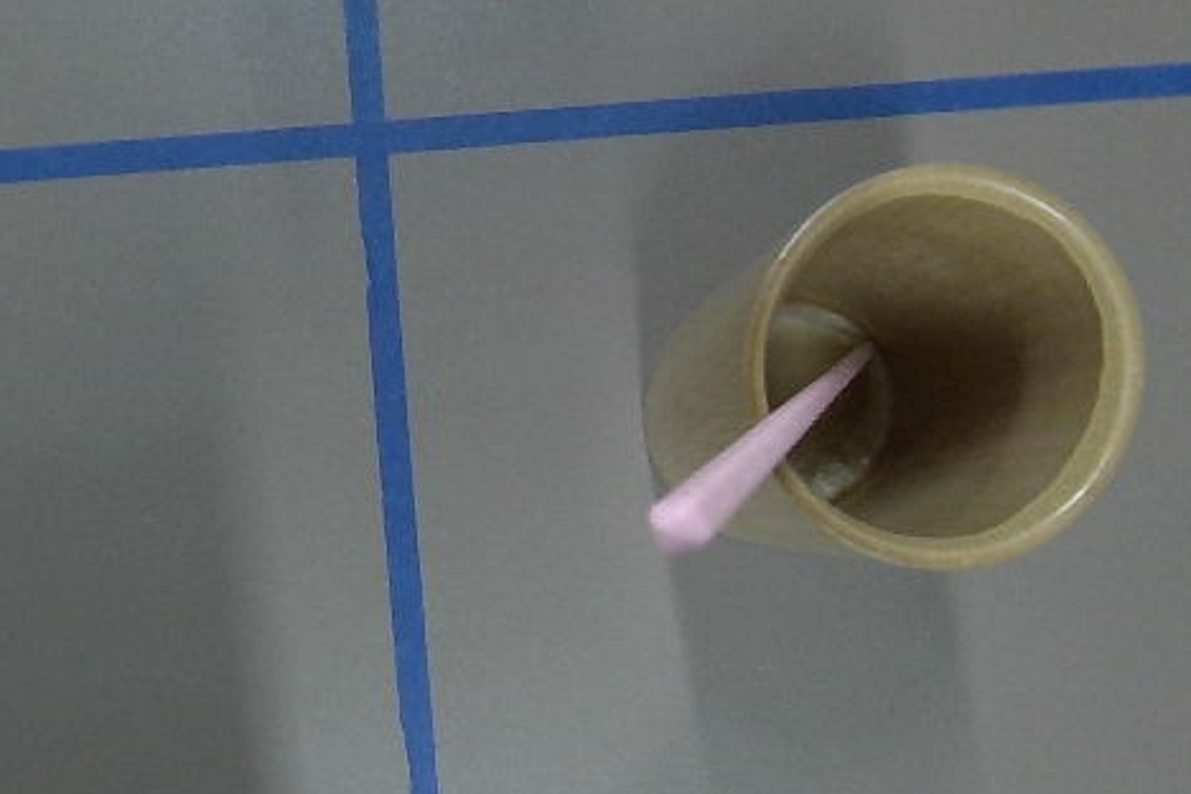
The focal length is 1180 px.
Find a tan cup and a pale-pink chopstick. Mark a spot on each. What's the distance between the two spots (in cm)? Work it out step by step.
Tan cup: pixel (986, 426), depth ~ 28.8 cm
Pale-pink chopstick: pixel (685, 517), depth ~ 15.2 cm
Difference across the image ~ 9.8 cm
Depth difference = 28.8 - 15.2 = 13.6 cm
Total distance = sqrt(difference across the image**2 + depth difference**2) = sqrt(9.8**2 + 13.6**2) = 16.8 cm
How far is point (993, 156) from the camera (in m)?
0.36
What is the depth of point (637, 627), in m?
0.36
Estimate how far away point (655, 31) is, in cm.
35.6
